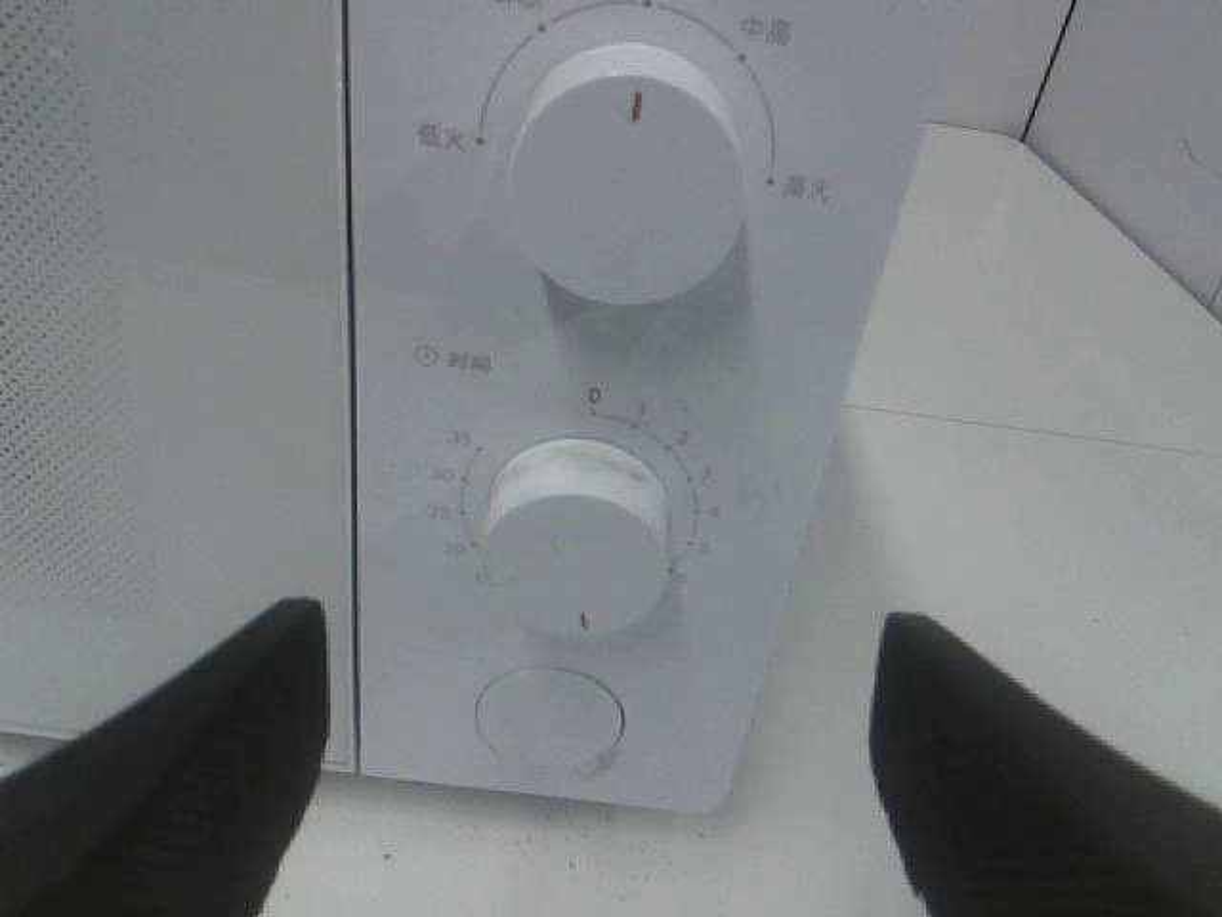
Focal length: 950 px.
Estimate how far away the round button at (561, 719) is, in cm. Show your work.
True size ≈ 3.5 cm
Edges: (475, 710), (623, 727)
Size in pixels = √((623 − 475)² + (727 − 710)²) = 149 px
Depth = focal length × true size ÷ size in pixels = 950 × 3.5 ÷ 149 = 22.3 cm
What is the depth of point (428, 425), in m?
0.183
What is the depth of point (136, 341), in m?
0.175
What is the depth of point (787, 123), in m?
0.152
